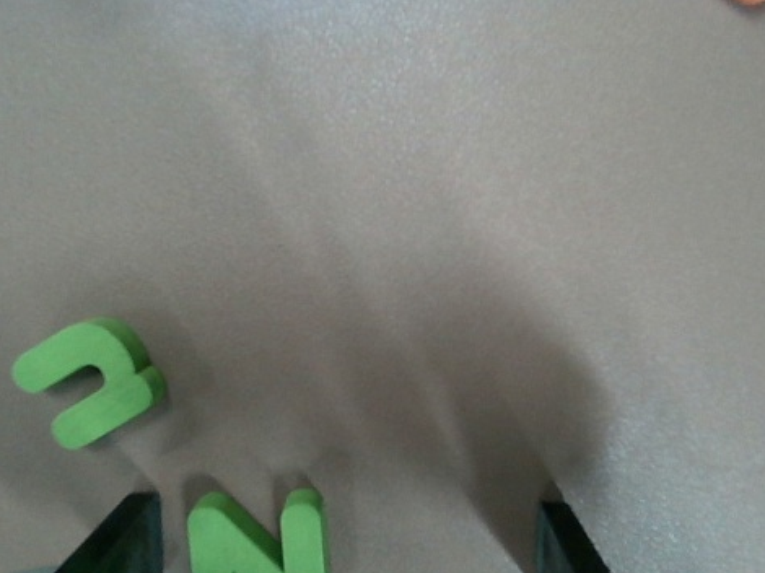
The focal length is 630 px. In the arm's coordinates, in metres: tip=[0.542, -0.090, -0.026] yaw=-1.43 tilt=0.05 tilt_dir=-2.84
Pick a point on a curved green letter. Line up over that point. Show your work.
Curved green letter: pixel (118, 371)
Going straight down, the gripper lands at: (352, 528)
Error right in the image ≈ -0.046 m
Error up in the image ≈ 0.050 m
Image right, in the arm's axes = (cos(yaw), sin(yaw)) = (cos(-1.43), sin(-1.43)) = (0.140, -0.990)
Image up, in the arm's axes = (-sin(yaw), cos(yaw)) = (0.990, 0.140)
Move = error right · image right + error up · image up = -0.046 · (0.140, -0.990) + 0.050 · (0.990, 0.140) = (0.043, 0.053) m
New position = tip + move = (0.542, -0.090) + (0.043, 0.053) = (0.585, -0.037) m
Distance to move = √(0.043² + 0.053²) = 0.068 m
Already lined up (within 0.02 m)? 0.068 ≥ 0.02, so no
